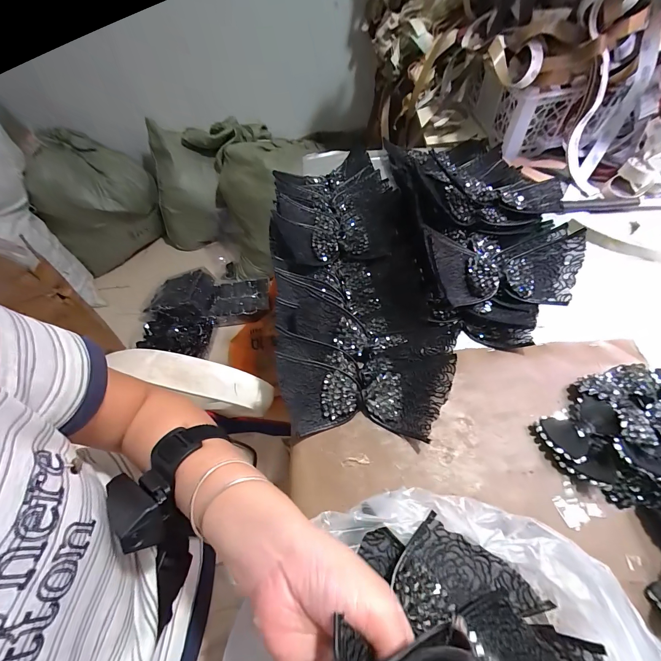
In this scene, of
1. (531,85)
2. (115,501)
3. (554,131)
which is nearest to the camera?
(115,501)

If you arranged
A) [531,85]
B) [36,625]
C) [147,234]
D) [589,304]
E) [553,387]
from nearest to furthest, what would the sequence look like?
1. [36,625]
2. [553,387]
3. [589,304]
4. [531,85]
5. [147,234]

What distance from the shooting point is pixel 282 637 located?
177 mm

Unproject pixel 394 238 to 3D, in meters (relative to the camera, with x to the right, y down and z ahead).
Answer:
(0.097, -0.139, 0.476)

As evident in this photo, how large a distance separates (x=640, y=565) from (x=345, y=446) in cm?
29.9

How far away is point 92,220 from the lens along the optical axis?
1285 mm

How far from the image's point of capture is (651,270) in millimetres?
495

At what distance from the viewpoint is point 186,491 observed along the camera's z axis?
0.26 metres

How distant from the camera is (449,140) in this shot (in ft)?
2.41

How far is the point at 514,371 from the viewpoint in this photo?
0.41m

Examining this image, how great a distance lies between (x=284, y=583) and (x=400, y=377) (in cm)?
24.2

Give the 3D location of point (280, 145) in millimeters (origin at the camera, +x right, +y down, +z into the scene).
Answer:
(-215, -789, 1345)

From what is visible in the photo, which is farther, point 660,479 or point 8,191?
point 8,191

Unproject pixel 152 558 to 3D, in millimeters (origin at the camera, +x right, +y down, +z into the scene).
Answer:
(-170, 217, 301)

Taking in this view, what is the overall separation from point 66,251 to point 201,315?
66.1cm

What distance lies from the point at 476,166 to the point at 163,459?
2.237ft

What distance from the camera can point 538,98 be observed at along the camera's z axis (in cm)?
57.5

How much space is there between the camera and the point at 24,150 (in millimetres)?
1218

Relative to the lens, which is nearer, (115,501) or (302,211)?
(115,501)

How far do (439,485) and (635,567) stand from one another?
186 millimetres

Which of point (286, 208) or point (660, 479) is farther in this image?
point (286, 208)

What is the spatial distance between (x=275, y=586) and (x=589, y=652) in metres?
0.26

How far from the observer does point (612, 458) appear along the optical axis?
1.091ft
